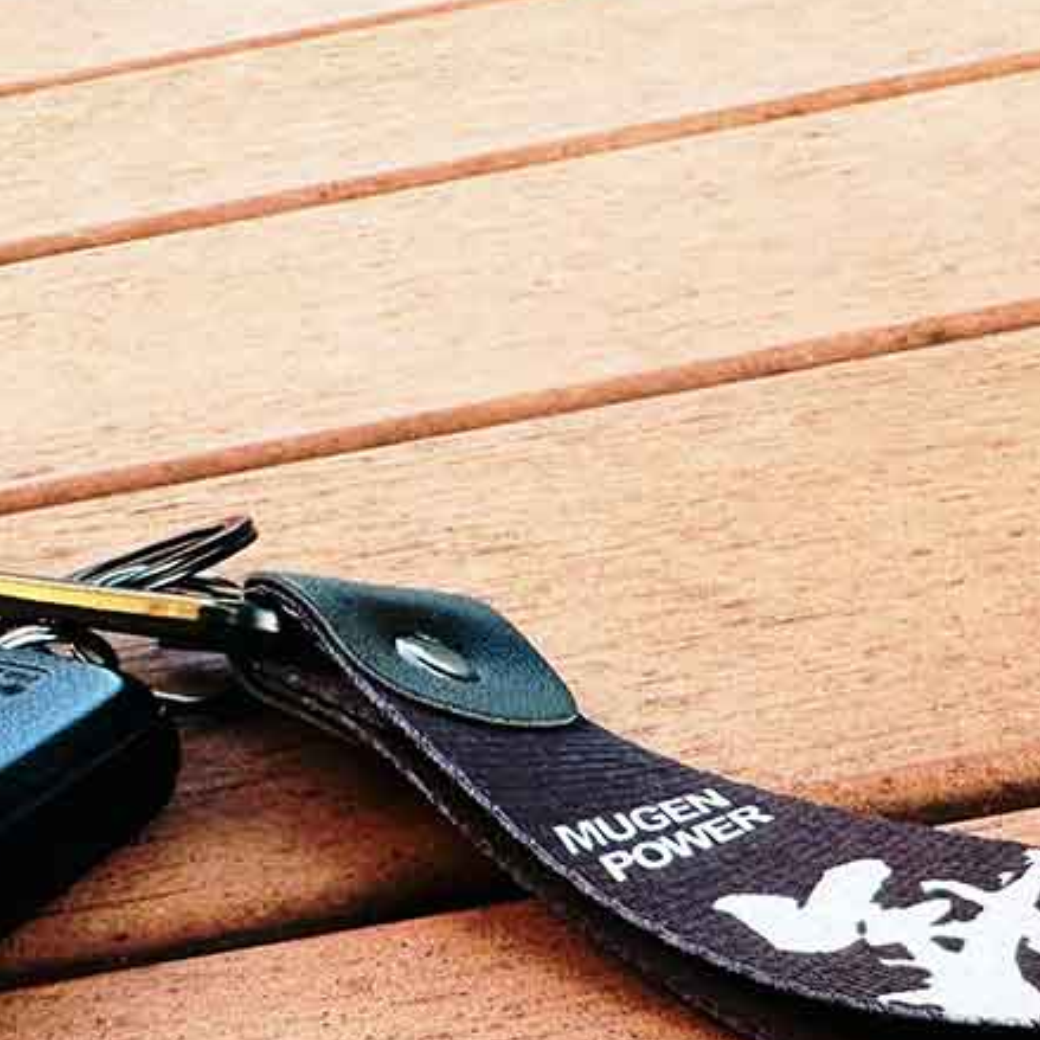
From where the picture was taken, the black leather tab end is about 33.9 cm away.
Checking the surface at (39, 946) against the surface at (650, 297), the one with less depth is the surface at (39, 946).
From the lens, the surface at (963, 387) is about 41.8 cm away.
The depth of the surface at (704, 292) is 45.9 cm.
